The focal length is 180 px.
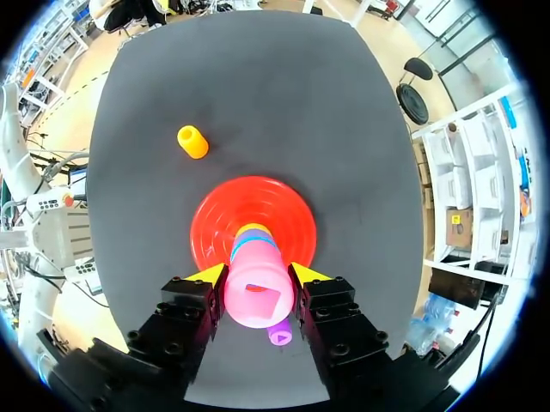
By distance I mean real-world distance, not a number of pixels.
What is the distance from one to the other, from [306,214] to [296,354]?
264mm

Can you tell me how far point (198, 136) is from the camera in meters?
0.209

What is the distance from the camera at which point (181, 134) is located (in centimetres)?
19.6

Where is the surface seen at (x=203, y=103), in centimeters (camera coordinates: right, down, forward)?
(-10.0, -15.9, 25.4)

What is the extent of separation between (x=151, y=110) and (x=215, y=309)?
0.325 m

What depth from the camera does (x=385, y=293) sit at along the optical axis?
0.254m

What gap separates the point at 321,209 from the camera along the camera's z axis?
25.5cm

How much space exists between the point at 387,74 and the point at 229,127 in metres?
1.825

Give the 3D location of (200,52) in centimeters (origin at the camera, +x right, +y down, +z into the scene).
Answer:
(-12.9, -30.0, 25.9)

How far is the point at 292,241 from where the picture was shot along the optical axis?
0.227 meters

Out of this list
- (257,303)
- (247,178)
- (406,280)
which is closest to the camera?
(257,303)

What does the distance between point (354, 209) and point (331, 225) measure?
0.047m

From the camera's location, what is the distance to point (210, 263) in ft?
0.710

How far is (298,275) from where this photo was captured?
94 millimetres

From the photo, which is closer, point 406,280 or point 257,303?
point 257,303

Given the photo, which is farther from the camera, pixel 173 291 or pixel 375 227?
pixel 375 227

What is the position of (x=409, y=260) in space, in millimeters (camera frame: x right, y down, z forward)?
(287, 119, 260)

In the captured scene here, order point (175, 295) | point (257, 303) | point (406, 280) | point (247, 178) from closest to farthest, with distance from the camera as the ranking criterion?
point (175, 295), point (257, 303), point (247, 178), point (406, 280)

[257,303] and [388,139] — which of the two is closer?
[257,303]

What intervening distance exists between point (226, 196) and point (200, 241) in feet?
0.219

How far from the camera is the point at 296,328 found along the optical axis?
242 millimetres

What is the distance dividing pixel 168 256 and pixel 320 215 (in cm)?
23.6

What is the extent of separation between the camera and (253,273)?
0.287ft
